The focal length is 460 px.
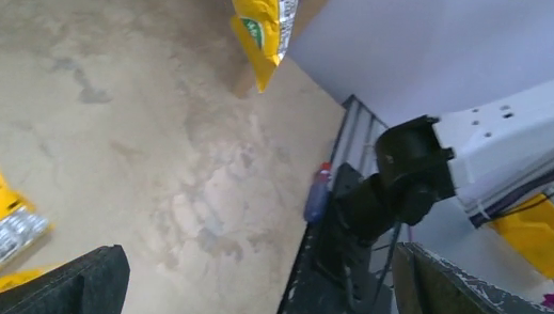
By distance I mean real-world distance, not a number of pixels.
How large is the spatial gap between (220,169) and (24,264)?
0.694ft

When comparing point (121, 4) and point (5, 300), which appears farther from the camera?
point (121, 4)

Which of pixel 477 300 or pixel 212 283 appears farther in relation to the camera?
pixel 212 283

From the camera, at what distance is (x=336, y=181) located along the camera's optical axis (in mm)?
577

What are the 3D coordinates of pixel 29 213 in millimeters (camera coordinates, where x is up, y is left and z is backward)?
(-36, 158, -293)

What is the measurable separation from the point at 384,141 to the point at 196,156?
0.193 m

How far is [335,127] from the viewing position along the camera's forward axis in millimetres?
685

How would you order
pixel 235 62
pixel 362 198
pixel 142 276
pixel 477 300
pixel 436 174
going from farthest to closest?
pixel 235 62, pixel 362 198, pixel 436 174, pixel 142 276, pixel 477 300

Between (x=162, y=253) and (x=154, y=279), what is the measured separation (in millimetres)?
25

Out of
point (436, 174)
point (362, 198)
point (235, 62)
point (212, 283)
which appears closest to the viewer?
point (212, 283)

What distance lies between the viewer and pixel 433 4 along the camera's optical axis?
671 mm

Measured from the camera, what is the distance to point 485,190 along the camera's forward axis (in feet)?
2.573

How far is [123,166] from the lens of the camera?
39.0 cm

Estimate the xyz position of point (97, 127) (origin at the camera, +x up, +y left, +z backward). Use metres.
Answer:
(0.025, 0.154, -0.398)

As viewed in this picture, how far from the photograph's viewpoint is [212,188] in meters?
0.443

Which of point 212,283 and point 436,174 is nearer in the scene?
point 212,283

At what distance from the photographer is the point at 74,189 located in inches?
13.68

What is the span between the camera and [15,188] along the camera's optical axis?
31.9 centimetres

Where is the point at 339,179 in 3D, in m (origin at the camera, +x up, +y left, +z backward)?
(-0.029, -0.079, -0.578)

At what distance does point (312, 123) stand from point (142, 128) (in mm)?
278

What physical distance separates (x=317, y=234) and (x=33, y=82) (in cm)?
30.7

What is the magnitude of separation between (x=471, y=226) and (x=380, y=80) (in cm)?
29.7

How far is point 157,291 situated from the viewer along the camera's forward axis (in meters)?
0.341
